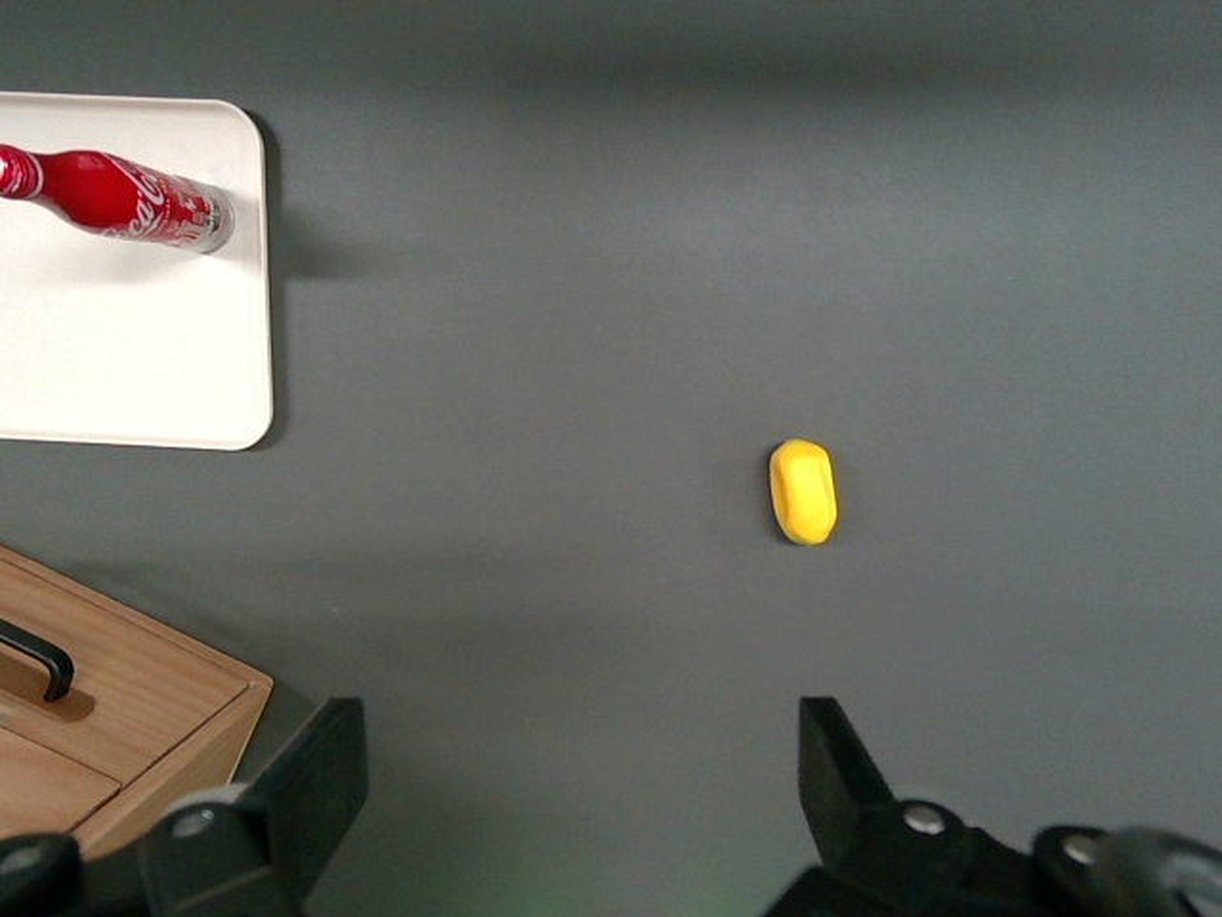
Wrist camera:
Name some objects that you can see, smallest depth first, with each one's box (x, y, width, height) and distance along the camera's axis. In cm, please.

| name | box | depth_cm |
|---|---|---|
| red bottle | [0, 143, 233, 111] | 44.2 |
| wooden drawer box | [0, 548, 271, 310] | 53.2 |
| yellow object | [769, 439, 67, 105] | 55.0 |
| white tray | [0, 94, 273, 355] | 59.1 |

